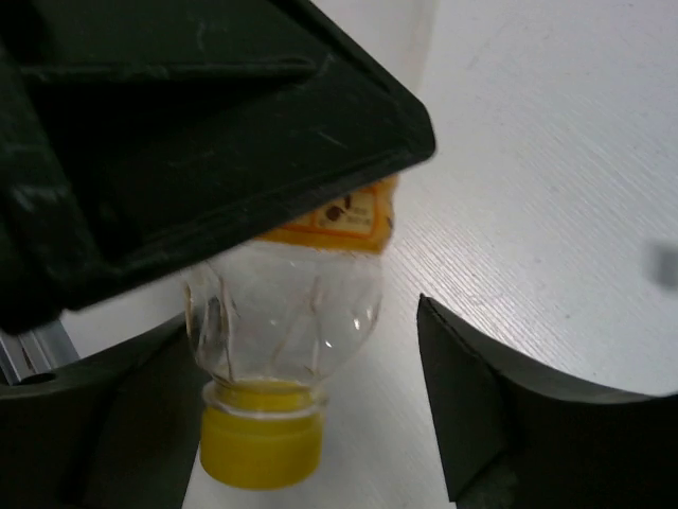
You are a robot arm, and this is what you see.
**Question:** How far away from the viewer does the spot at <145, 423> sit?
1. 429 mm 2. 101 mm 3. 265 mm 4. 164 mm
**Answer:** 2. 101 mm

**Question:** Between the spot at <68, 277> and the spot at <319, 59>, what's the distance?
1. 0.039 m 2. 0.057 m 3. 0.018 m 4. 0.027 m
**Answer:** 2. 0.057 m

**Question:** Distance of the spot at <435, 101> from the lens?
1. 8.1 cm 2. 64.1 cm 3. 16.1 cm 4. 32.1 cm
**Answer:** 4. 32.1 cm

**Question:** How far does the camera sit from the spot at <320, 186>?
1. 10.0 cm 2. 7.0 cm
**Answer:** 2. 7.0 cm

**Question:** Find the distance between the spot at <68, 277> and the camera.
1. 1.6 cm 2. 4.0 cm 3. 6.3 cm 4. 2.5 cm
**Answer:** 2. 4.0 cm

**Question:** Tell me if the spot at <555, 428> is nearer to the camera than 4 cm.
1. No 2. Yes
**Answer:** 1. No

